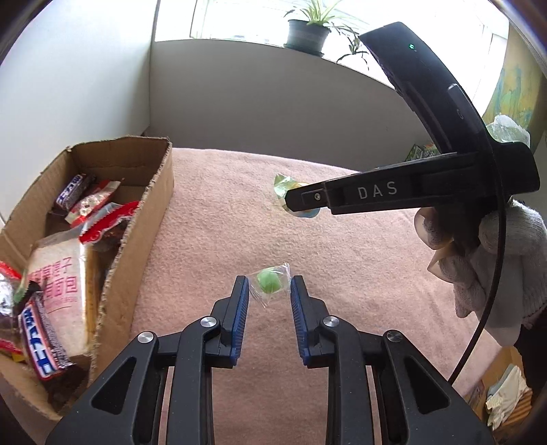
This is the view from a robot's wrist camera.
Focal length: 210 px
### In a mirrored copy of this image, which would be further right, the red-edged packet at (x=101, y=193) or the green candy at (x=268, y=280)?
the red-edged packet

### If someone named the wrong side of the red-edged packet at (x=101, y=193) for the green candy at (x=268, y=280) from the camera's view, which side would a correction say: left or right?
right

